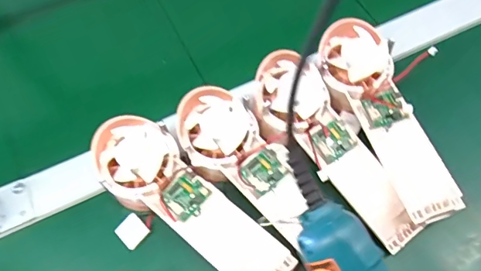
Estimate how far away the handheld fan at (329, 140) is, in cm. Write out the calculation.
Endpoints: (262, 61), (394, 255)
True span ≈ 18.7 cm
Span in the image = √((394 − 262)² + (255 − 61)²) = 235 px
Focal length ≈ 440 px
Depth = focal length × true span ÷ span in the image = 440 × 18.7 ÷ 235 = 35.0 cm
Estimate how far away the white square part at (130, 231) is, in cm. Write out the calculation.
Endpoints: (142, 220), (121, 241)
True span ≈ 2.4 cm
Span in the image = √((142 − 121)² + (241 − 220)²) = 30 px
Depth = focal length × true span ÷ span in the image = 440 × 2.4 ÷ 30 = 35.2 cm
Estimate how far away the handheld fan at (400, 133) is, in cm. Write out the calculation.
Endpoints: (338, 19), (429, 223)
True span ≈ 17.8 cm
Span in the image = √((429 − 338)² + (223 − 19)²) = 223 px
Depth = focal length × true span ÷ span in the image = 440 × 17.8 ÷ 223 = 35.1 cm
